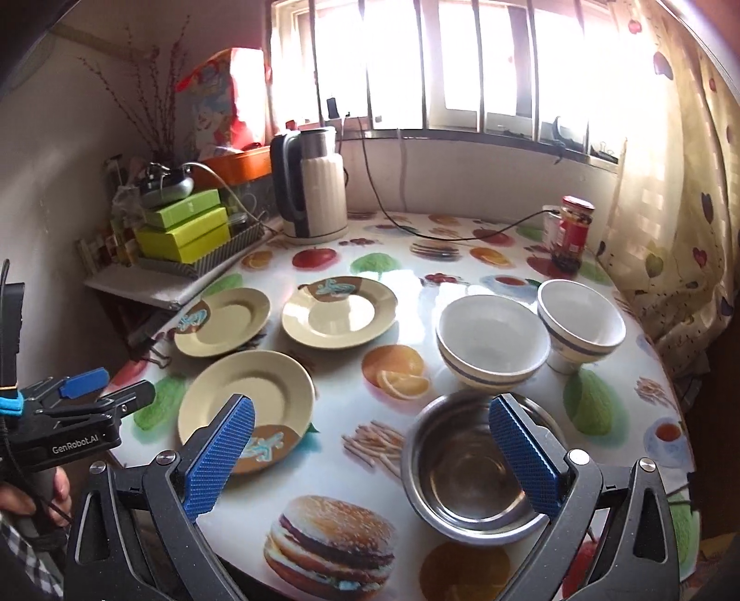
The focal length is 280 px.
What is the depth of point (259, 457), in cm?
20.3
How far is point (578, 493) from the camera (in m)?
0.047
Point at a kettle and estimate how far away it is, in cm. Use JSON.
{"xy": [306, 165], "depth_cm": 47.4}
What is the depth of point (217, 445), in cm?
7.6
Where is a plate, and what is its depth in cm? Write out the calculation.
Position in the image: (345, 311)
Endpoints: (282, 312), (395, 312)
Apparent size = 395 − 282 = 113 px
Actual size ≈ 14.2 cm
Distance = focal length × actual size ÷ apparent size = 280 × 14.2 ÷ 113 = 35.2 cm
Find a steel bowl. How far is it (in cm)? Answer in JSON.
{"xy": [461, 485], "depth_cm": 18.4}
